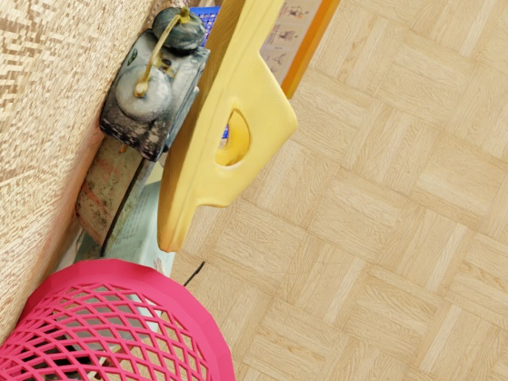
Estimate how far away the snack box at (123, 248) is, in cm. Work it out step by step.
Endpoints: (152, 181), (152, 331)
True size ≈ 13.6 cm
Size in the image = 331 - 181 = 150 px
Focal length ≈ 830 px
Distance = focal length × true size / size in the image = 830 × 13.6 / 150 = 75.3 cm
